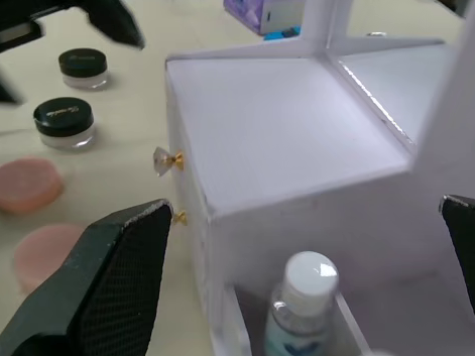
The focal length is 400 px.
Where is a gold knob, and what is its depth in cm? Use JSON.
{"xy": [165, 159], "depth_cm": 25.6}
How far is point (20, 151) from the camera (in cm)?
37.6
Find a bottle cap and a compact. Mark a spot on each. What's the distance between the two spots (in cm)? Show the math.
Bottle cap: pixel (311, 277), depth ≈ 17.5 cm
Compact: pixel (65, 117), depth ≈ 38.3 cm
Gap in the image plane ≈ 24.2 cm
Depth gap = 38.3 - 17.5 = 20.8 cm
Distance = √(gap in the image plane² + depth gap²) = √(24.2² + 20.8²) = 31.9 cm
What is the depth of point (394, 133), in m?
0.254
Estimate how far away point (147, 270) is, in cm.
8.3
